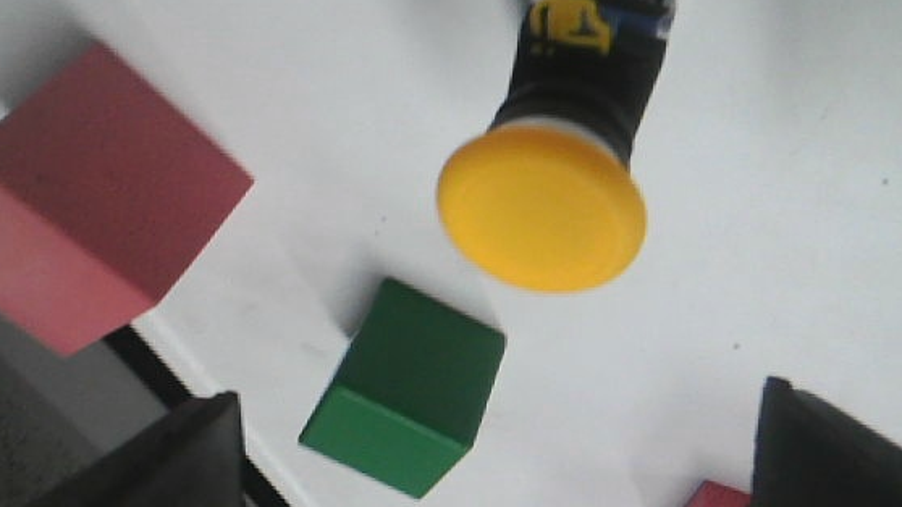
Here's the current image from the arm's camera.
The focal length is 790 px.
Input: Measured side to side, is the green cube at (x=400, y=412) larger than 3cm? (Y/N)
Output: Y
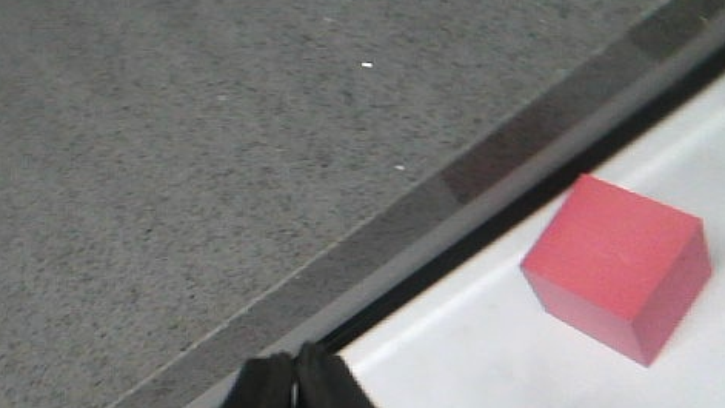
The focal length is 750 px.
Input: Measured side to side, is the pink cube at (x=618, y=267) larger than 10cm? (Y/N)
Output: N
